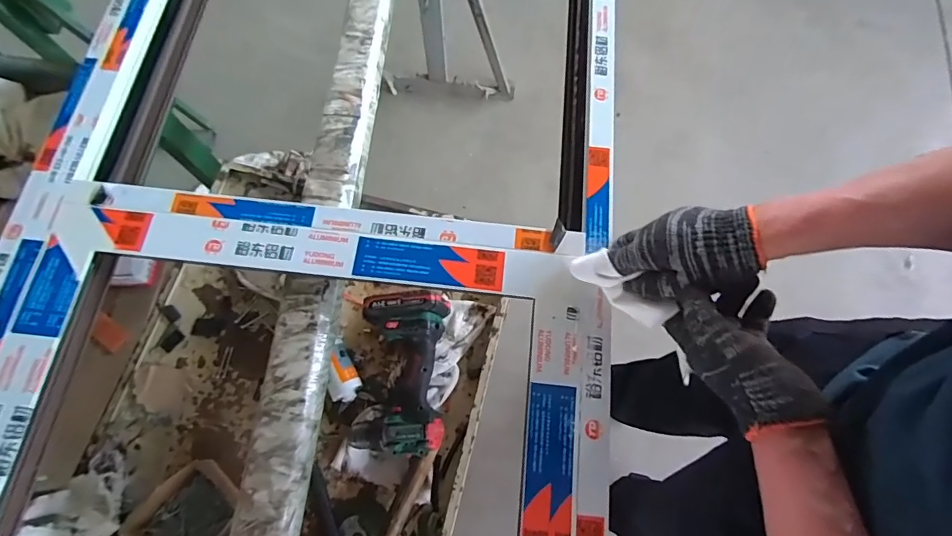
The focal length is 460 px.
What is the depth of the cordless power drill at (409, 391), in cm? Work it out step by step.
Endpoints: (412, 290), (394, 454)
True span ≈ 24.5 cm
Span in pixels = sqrt((412 - 394)^2 + (454 - 290)^2) = 165 px
Distance = focal length * true span / span in pixels = 460 * 24.5 / 165 = 68.3 cm
